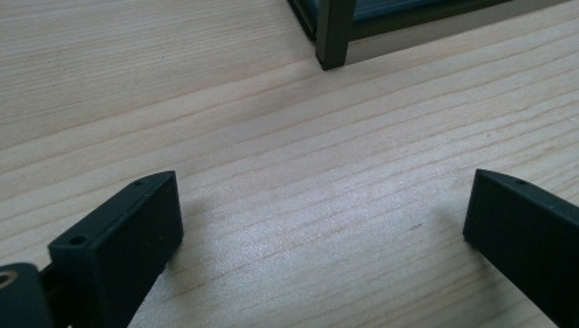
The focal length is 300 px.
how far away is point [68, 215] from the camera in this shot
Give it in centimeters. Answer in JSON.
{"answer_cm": 8.2}
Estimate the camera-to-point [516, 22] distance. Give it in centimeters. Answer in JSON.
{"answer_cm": 11.5}
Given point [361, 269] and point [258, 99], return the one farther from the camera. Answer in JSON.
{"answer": "point [258, 99]"}
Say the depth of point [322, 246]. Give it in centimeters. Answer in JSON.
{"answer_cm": 7.7}
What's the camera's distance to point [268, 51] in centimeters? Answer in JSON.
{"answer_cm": 10.9}
